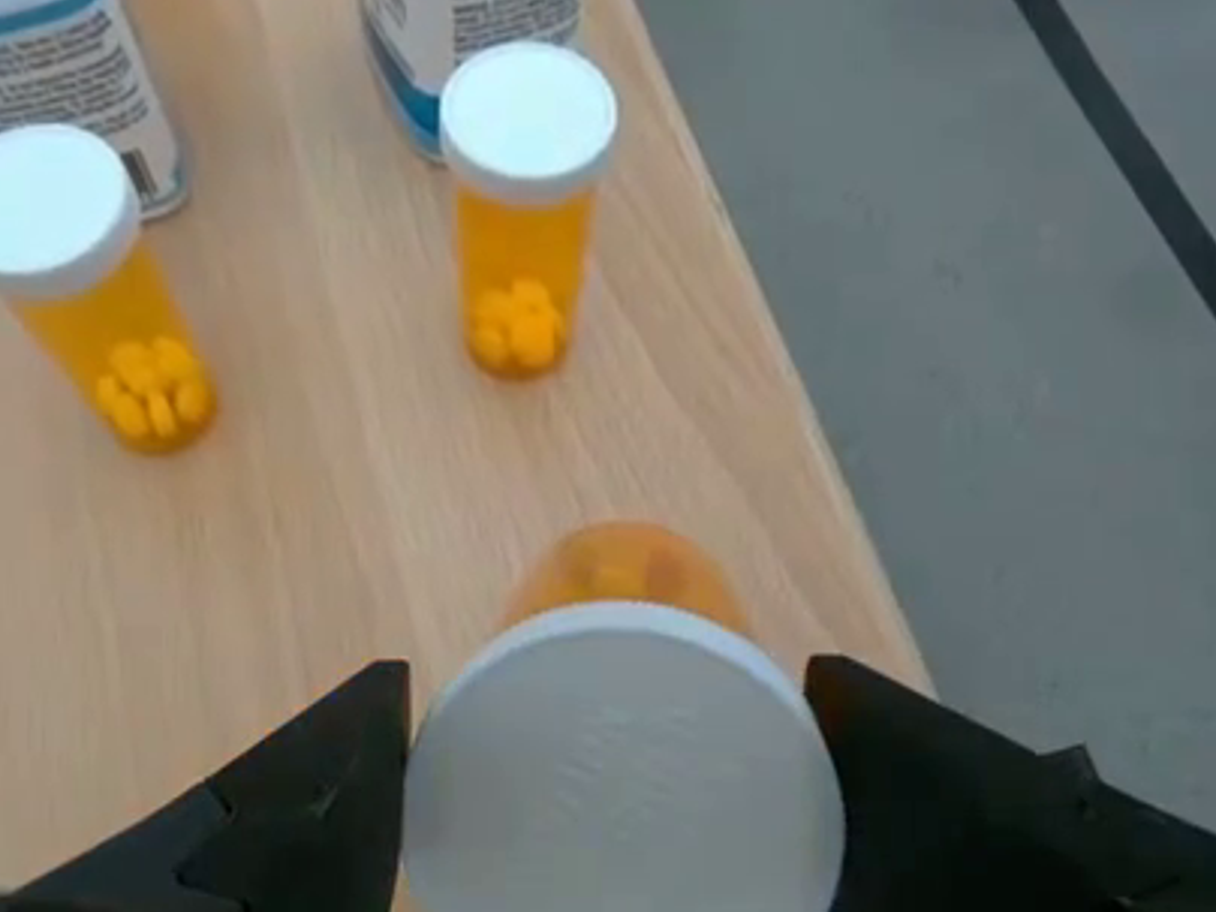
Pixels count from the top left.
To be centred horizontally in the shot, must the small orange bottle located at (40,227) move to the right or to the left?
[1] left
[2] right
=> 2
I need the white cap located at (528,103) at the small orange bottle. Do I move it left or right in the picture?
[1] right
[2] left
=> 2
